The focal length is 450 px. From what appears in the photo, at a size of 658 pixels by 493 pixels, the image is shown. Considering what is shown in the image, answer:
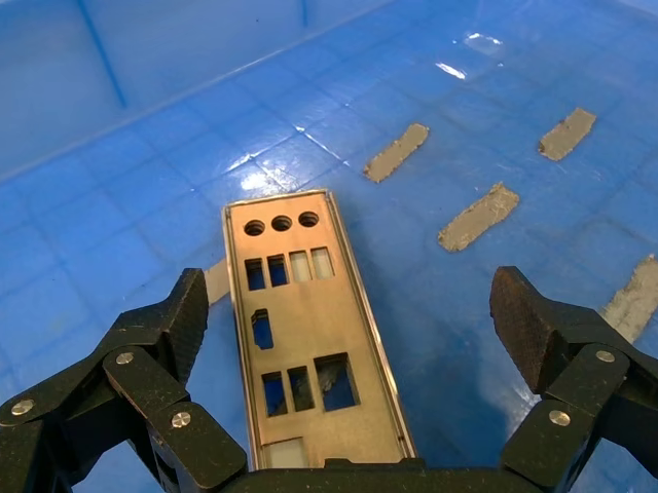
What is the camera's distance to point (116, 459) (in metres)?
0.144

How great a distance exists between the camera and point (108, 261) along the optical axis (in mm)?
187

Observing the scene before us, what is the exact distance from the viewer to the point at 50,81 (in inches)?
7.93

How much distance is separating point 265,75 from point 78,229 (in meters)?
0.135

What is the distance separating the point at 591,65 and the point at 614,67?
0.040ft

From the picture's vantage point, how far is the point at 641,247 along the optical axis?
0.189 meters

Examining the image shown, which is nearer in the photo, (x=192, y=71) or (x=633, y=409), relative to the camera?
(x=633, y=409)

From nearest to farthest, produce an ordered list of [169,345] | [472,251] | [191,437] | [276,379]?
[191,437]
[169,345]
[276,379]
[472,251]

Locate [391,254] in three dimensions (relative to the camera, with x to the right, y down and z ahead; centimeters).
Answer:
(2.6, 0.3, 18.8)

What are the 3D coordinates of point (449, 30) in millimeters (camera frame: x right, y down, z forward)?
(76, -138, 287)

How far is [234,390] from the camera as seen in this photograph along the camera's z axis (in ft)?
0.515

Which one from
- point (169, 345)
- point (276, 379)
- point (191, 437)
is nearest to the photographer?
point (191, 437)

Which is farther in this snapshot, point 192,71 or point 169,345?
point 192,71

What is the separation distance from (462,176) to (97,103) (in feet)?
0.602

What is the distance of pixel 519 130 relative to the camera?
0.232m

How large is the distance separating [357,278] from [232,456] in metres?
0.097

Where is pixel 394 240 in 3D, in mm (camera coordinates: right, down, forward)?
(28, -2, 192)

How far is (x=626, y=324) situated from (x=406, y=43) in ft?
0.656

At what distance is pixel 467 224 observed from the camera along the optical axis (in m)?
0.197

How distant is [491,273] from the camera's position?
183mm

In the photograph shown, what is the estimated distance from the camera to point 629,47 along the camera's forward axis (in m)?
0.271

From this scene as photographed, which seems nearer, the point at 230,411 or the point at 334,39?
the point at 230,411
